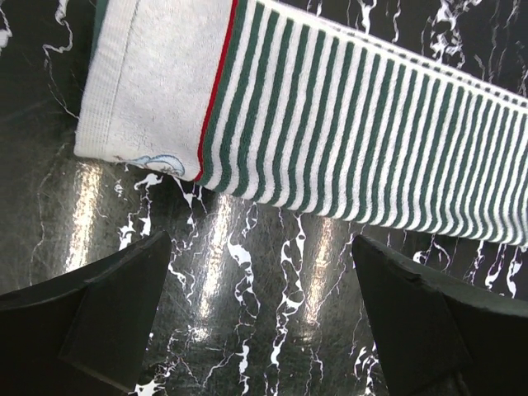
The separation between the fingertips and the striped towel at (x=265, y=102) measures 7 inches.
